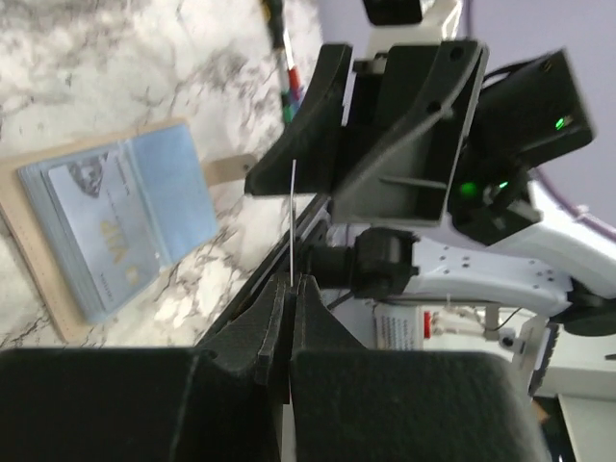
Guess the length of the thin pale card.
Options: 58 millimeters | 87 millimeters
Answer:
87 millimeters
